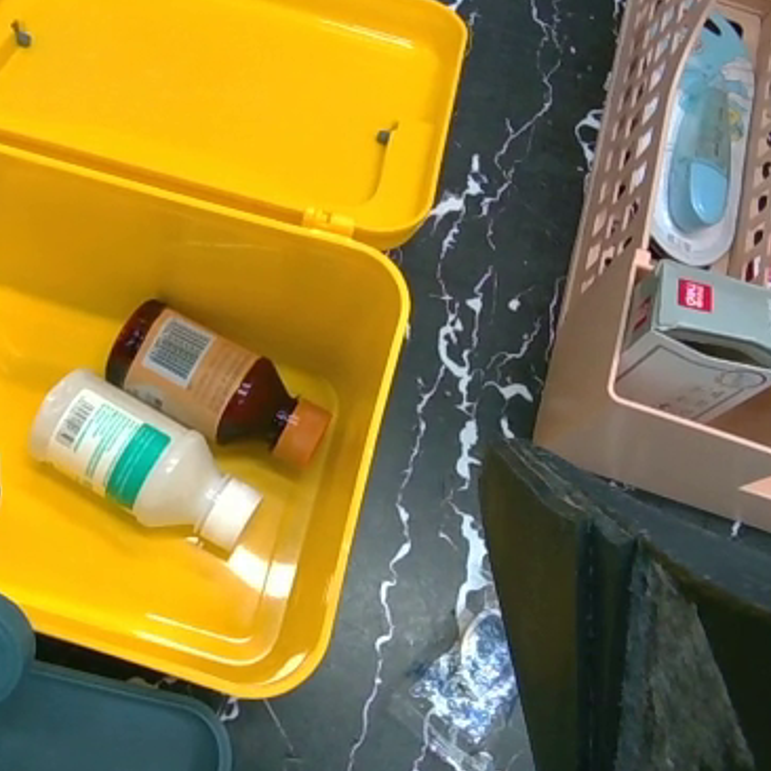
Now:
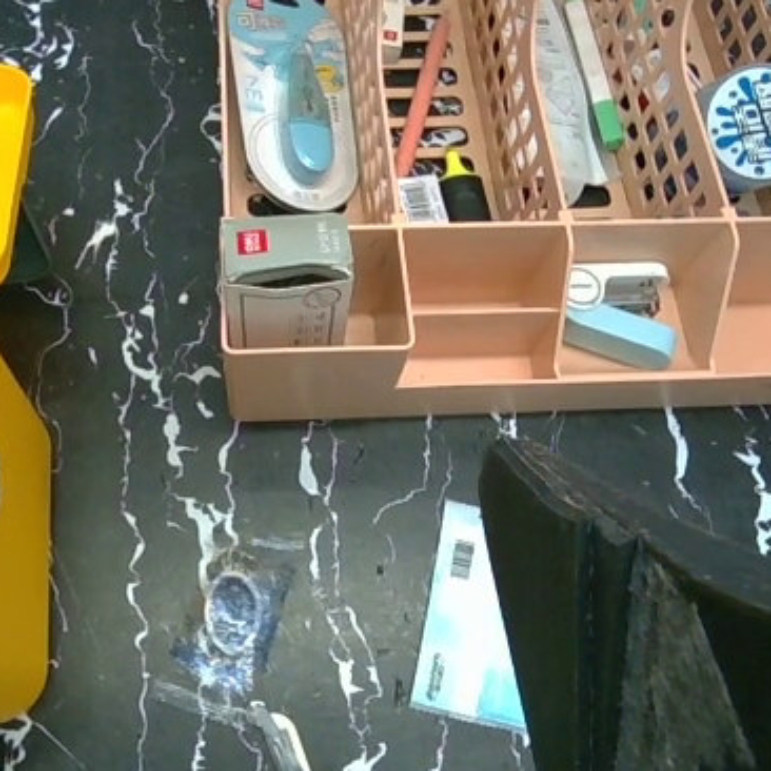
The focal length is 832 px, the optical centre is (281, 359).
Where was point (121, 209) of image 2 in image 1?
[472, 187]
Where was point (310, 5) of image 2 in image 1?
[732, 37]
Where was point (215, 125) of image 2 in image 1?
[591, 133]
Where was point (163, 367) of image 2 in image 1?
[475, 369]
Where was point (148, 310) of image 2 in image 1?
[475, 304]
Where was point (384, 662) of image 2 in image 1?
hidden
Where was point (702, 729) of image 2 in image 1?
on the gripper
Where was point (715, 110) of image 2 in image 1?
out of view
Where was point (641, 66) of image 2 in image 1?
out of view
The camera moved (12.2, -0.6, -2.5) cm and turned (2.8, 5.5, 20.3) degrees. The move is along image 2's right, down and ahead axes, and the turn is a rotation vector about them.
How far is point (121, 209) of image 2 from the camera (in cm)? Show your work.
Same point in image 1: (472, 187)
Lens distortion: small
Without the rotation = (472, 187) rotated by (-2.8, -5.5, -20.3) degrees = (327, 190)
Disparity in x = 327 - 121 = 206 px
Pixels from centre = 327 - 281 = 46 px
Depth = (focal length * move right - pixels from centre * move ahead) / disparity = (832 * 12.2 - 46 * (-2.5)) / 206 = (10150.4 - (-115)) / 206 = 10265.4 / 206 = 49.8 cm
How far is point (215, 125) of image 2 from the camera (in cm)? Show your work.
Same point in image 1: (591, 133)
Lens distortion: small
Without the rotation = (591, 133) rotated by (-2.8, -5.5, -20.3) degrees = (415, 105)
Disparity in x = 415 - 215 = 200 px
Pixels from centre = 415 - 281 = 134 px
Depth = (focal length * move right - pixels from centre * move ahead) / disparity = (832 * 12.2 - 134 * (-2.5)) / 200 = (10150.4 - (-335)) / 200 = 10485.4 / 200 = 52.4 cm
